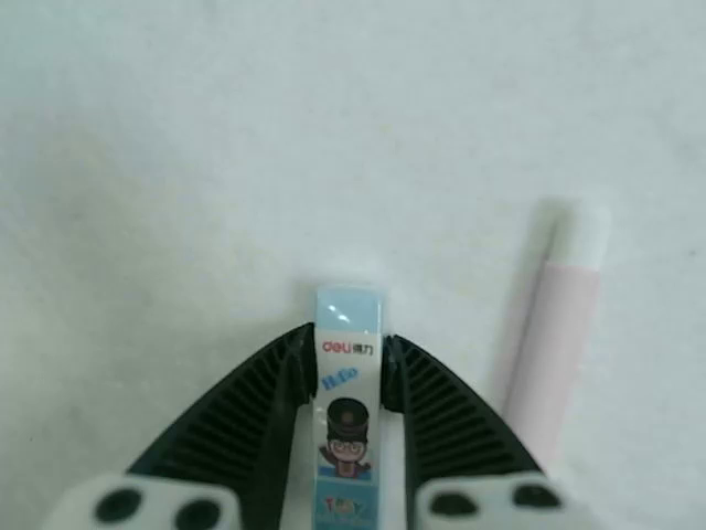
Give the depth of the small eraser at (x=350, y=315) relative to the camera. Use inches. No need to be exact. It's roughly 5in from the lens.
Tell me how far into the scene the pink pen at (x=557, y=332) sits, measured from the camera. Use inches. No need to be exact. It's roughly 6in from the lens.
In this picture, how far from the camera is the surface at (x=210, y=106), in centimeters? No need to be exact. It's about 15cm away.
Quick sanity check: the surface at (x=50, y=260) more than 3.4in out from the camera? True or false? true
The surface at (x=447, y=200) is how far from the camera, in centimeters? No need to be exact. 15cm or so.
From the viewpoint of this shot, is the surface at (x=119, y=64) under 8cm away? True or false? false
